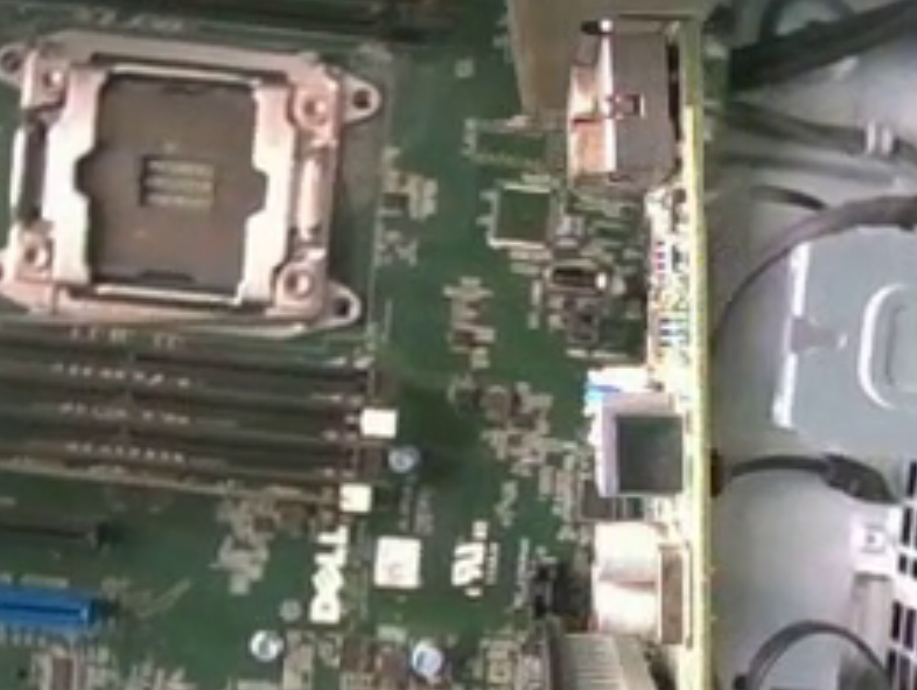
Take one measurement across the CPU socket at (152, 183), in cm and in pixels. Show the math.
Physical span ≈ 8.4 cm
Opposite edges: (15, 170), (331, 201)
Span in pixels = sqrt((331 - 15)^2 + (201 - 170)^2) = 318 px
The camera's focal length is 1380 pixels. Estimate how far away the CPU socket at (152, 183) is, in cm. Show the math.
Distance = focal length * physical span / span in pixels = 1380 * 8.4 / 318 = 36.5 cm
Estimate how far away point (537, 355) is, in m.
0.373
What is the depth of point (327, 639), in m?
0.374
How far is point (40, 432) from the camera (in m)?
0.366
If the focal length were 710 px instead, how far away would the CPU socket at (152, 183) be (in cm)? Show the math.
Distance = focal length * physical span / span in pixels = 710 * 8.4 / 318 = 18.8 cm
